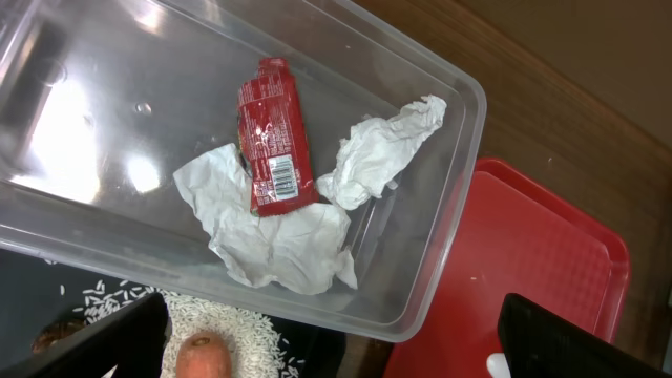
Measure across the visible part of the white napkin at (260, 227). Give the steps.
True size ≈ 16.5 cm
Opposite edges: (173, 175), (356, 285)
Apparent size = √((356 - 173)² + (285 - 175)²) = 214 px
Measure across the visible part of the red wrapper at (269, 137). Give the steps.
True size ≈ 4.8 cm
Opposite edges: (240, 143), (304, 130)
Apparent size = √((304 - 240)² + (143 - 130)²) = 65 px
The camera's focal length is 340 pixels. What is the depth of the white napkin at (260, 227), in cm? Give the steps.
Distance = focal length · true size / apparent size = 340 · 16.5 / 214 = 26.2 cm
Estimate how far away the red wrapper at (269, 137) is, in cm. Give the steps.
Distance = focal length · true size / apparent size = 340 · 4.8 / 65 = 25.1 cm
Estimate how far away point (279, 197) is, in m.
0.253
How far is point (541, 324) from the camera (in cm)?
7.6
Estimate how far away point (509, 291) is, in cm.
37.9
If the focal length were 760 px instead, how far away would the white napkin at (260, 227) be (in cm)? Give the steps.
Distance = focal length · true size / apparent size = 760 · 16.5 / 214 = 58.6 cm
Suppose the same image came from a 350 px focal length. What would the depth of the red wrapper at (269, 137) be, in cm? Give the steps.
Distance = focal length · true size / apparent size = 350 · 4.8 / 65 = 25.8 cm
